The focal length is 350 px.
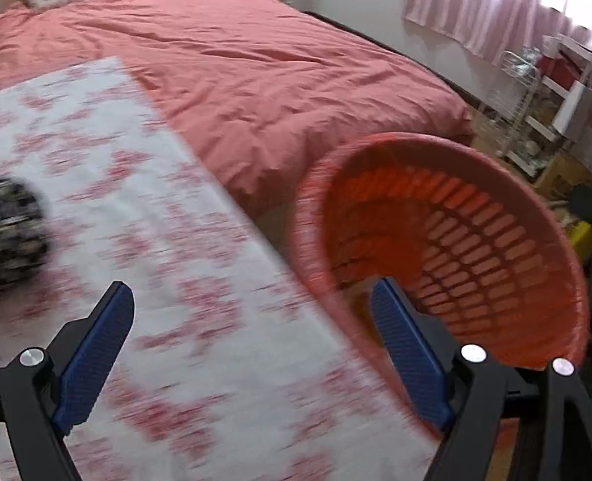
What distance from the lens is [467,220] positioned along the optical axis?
14.53 inches

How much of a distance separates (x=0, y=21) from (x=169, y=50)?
120.1 cm

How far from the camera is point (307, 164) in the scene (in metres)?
0.714

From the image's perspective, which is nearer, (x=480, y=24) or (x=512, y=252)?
(x=512, y=252)

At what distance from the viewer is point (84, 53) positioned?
86.6 centimetres

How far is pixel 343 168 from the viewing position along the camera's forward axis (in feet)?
0.953

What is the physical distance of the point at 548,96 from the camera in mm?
1417

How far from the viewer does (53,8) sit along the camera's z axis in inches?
47.40

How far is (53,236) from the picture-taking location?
18.2cm

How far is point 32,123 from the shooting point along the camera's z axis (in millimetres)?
246

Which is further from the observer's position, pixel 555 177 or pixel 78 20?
pixel 555 177

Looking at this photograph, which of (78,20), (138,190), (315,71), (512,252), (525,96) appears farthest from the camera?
(525,96)

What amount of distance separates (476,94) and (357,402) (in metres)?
2.500

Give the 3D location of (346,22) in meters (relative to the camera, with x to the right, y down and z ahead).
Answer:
(0.485, -1.842, 2.569)

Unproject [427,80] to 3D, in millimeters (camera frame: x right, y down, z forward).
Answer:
(464, -525, 1045)

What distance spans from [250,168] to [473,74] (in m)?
2.137

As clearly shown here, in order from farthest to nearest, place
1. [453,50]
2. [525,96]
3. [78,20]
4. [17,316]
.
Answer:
1. [453,50]
2. [525,96]
3. [78,20]
4. [17,316]

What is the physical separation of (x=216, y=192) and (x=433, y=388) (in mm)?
191

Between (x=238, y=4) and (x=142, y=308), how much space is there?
5.460 ft

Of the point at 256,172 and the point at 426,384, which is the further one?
the point at 256,172

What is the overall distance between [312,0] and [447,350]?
341.8cm

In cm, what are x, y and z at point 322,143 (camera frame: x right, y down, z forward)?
(5.9, -20.5, 72.7)

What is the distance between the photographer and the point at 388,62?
1065 millimetres
